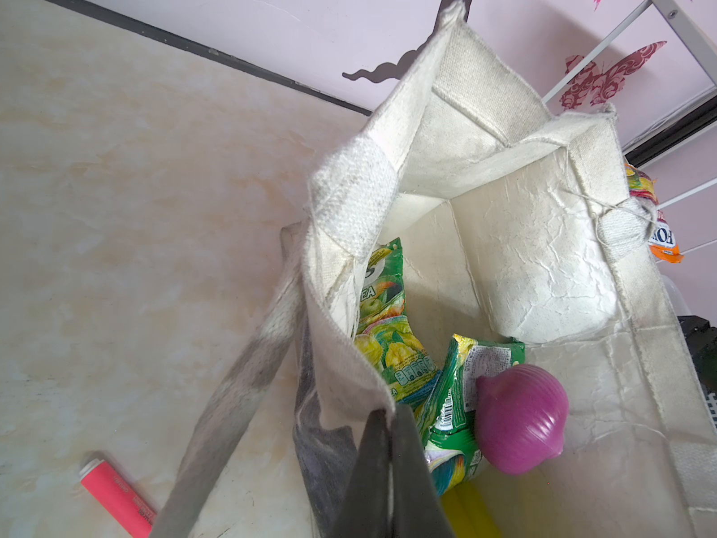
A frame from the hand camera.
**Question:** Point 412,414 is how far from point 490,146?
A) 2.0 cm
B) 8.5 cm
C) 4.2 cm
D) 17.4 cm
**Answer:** D

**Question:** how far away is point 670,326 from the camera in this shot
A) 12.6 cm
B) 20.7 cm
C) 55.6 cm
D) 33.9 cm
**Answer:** B

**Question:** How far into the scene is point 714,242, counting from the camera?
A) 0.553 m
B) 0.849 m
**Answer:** A

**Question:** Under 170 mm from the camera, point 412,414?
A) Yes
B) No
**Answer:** A

